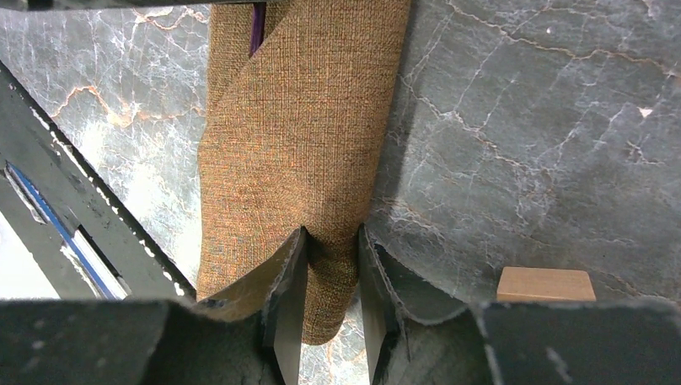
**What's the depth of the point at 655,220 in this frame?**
0.108 m.

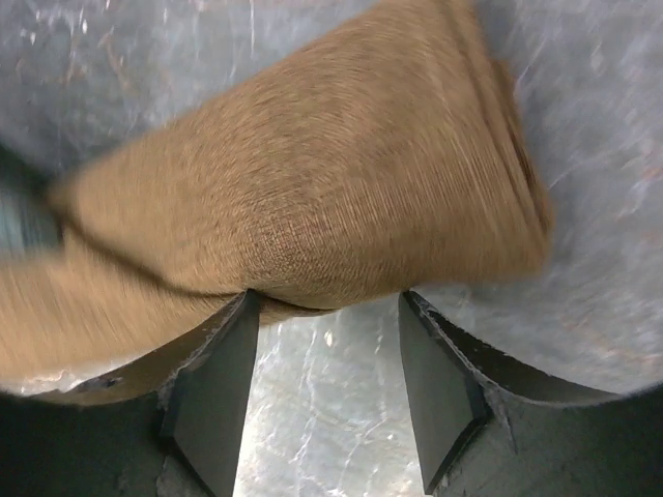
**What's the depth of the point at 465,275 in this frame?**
0.143 m.

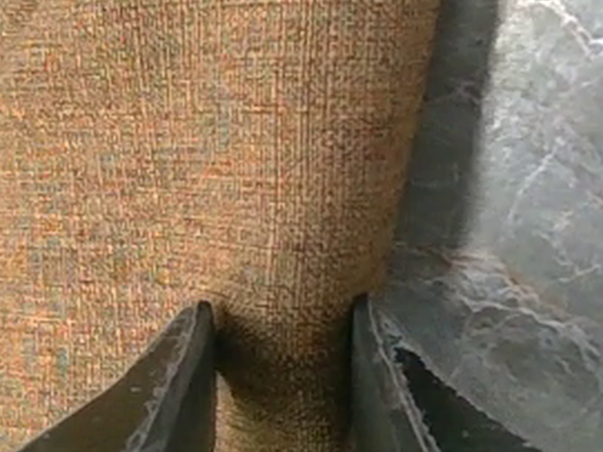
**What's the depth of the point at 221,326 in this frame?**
0.148 m.

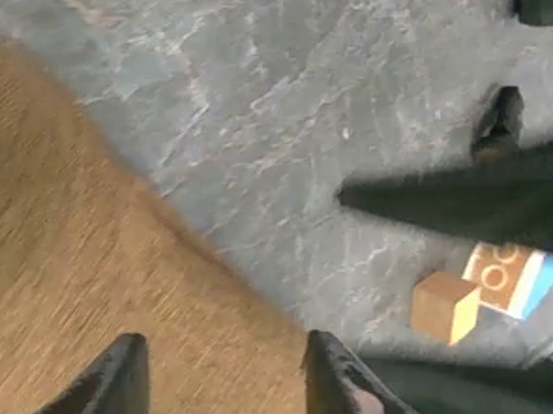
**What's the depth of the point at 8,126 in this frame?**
0.146 m.

